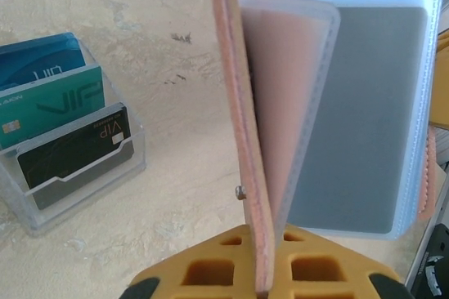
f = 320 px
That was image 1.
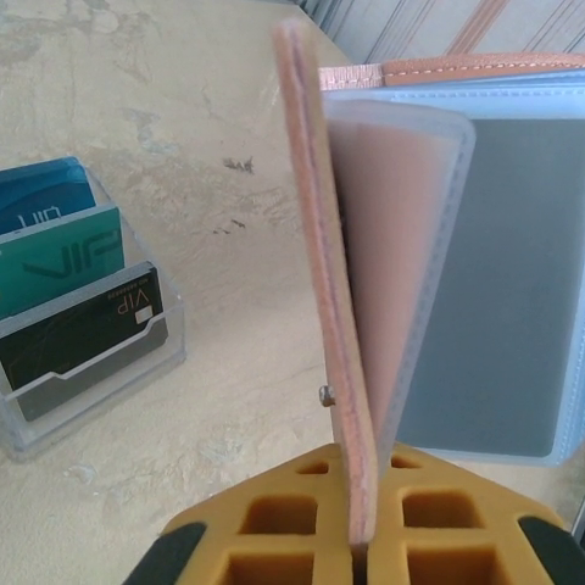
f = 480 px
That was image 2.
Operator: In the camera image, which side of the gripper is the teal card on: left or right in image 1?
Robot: Left.
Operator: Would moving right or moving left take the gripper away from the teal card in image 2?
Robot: Right.
